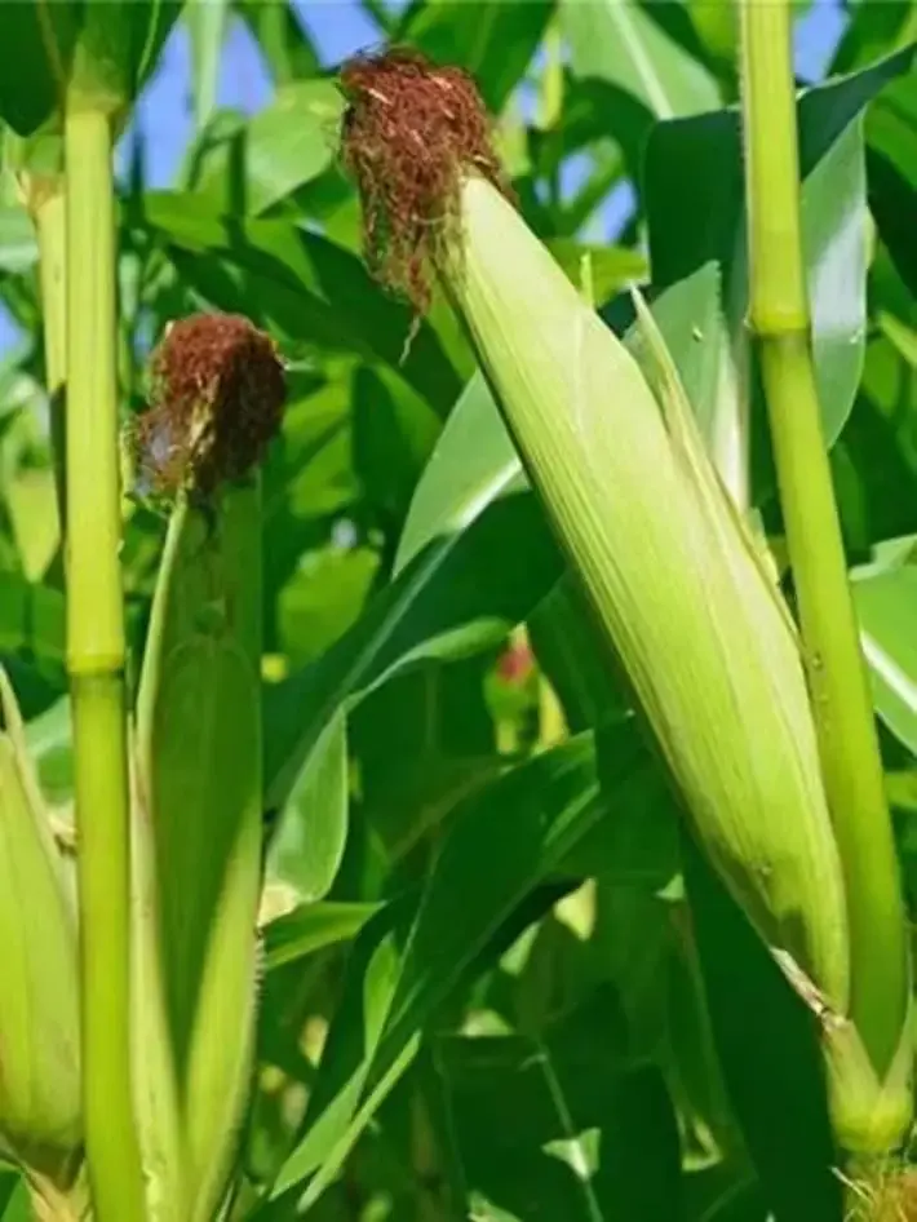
In camera coordinates, the green corn husk at 203,760 has a depth of 98.4 cm.
Measured from the camera, the young corn cob at 620,514 is 90.9 cm away.
By my estimate, the spot at 379,226 is 95.4 cm from the camera.
The distance between the camera and the spot at 242,1019 comes out to 97.2 cm.
The depth of the spot at 846,239 is 111.9 cm.
The depth at the spot at 224,610 is 101.0 cm.
